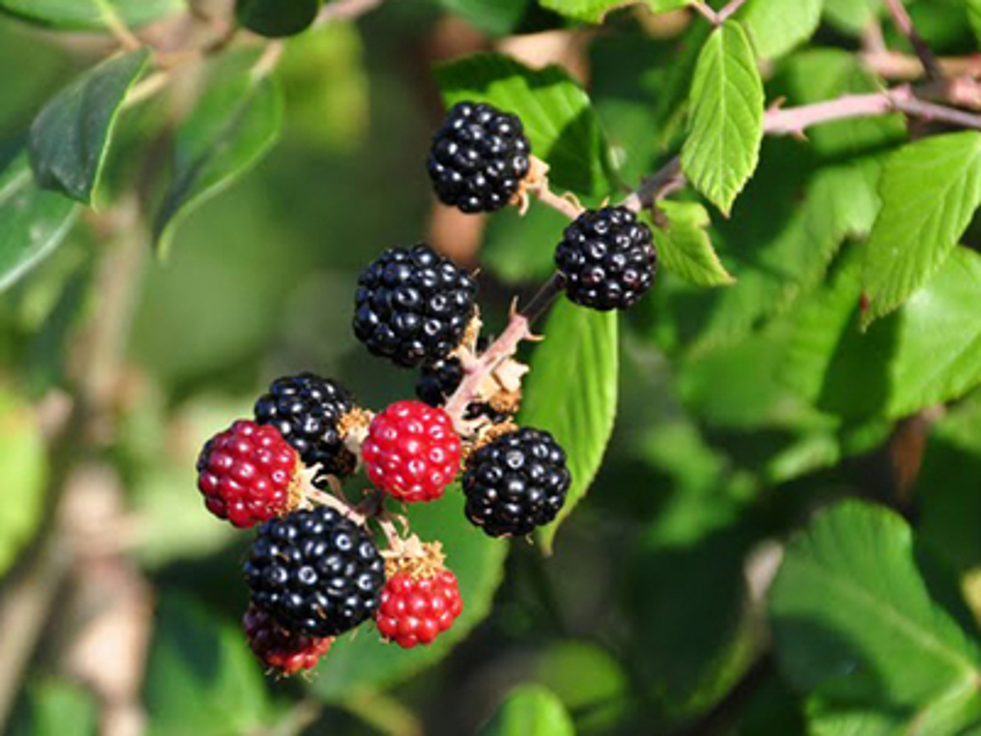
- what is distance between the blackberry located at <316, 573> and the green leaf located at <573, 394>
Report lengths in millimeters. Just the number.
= 56
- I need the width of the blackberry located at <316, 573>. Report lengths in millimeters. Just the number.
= 16
